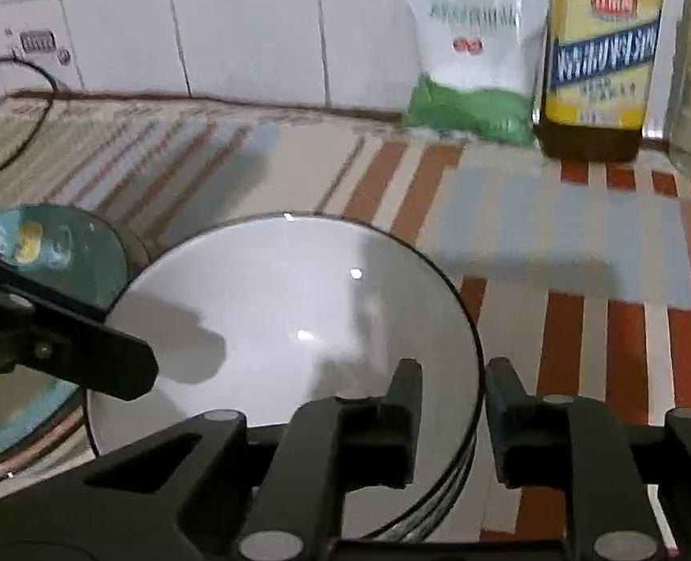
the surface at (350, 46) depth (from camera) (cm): 48.0
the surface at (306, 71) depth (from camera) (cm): 51.0
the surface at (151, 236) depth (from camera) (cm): 39.9
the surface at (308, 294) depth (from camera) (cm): 20.0
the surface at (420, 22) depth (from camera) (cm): 42.3
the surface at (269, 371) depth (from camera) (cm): 20.4
